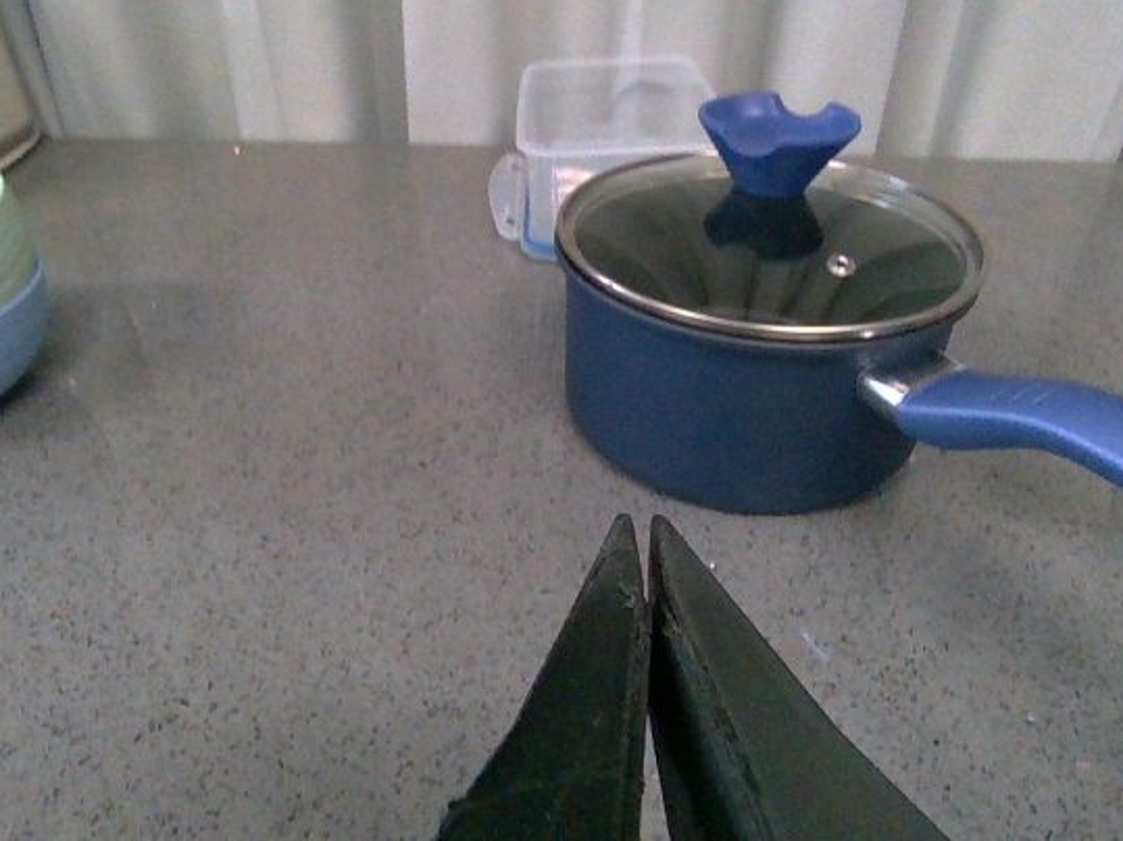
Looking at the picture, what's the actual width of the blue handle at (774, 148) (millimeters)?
The blue handle at (774, 148): about 46 mm.
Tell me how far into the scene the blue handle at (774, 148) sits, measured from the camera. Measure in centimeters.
30.0 cm.
